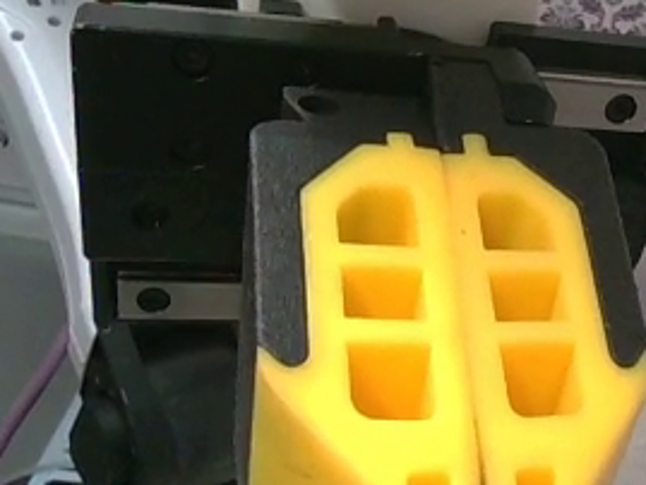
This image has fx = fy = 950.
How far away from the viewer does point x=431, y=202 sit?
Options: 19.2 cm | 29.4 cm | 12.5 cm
12.5 cm
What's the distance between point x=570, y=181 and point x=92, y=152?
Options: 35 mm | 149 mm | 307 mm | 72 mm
72 mm
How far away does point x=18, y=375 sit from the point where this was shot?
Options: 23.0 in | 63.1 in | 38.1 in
23.0 in
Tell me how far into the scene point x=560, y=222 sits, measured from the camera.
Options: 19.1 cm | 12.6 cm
12.6 cm
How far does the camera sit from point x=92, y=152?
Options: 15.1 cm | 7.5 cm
15.1 cm
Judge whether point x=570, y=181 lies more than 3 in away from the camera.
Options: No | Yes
Yes
